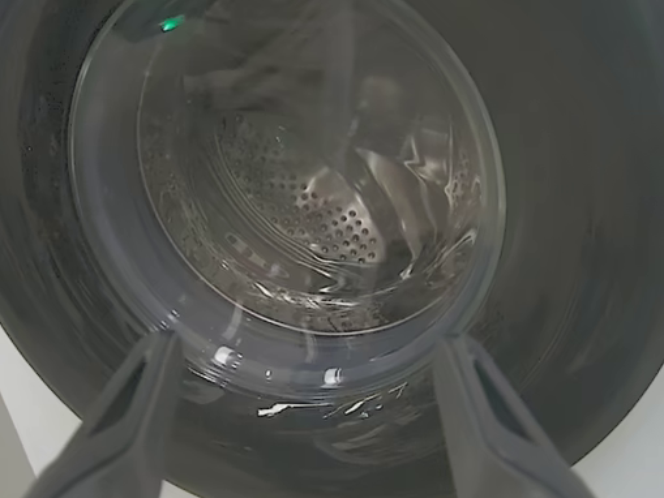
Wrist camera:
[INFO] distance camera to the surface at (227,363): 0.49 m
[INFO] lens-to-door located at (4,104) distance: 0.42 m
[INFO] the surface at (607,373) z-depth: 0.36 m
[INFO] proximity winner the surface at (566,175) vs the surface at (86,271): the surface at (566,175)
